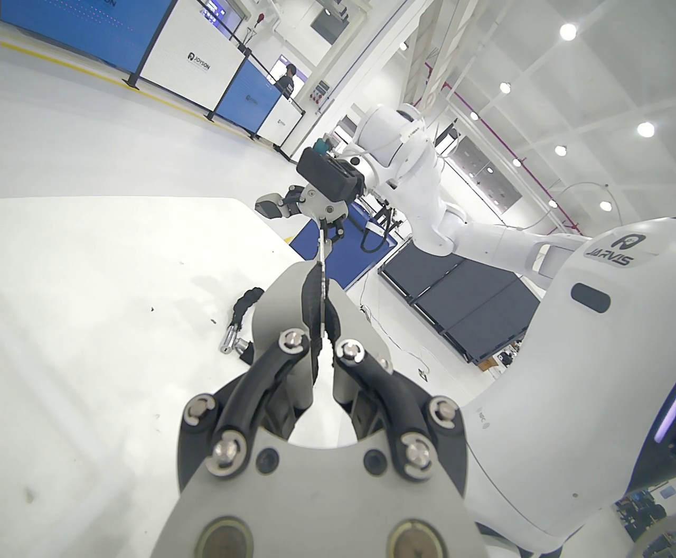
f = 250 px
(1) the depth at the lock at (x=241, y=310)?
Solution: The camera is 45.9cm from the lock at (x=241, y=310).
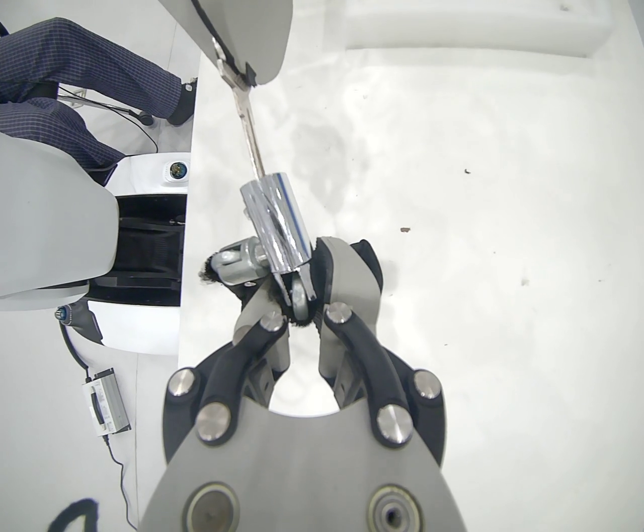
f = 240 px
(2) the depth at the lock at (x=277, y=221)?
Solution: The camera is 8.6cm from the lock at (x=277, y=221).
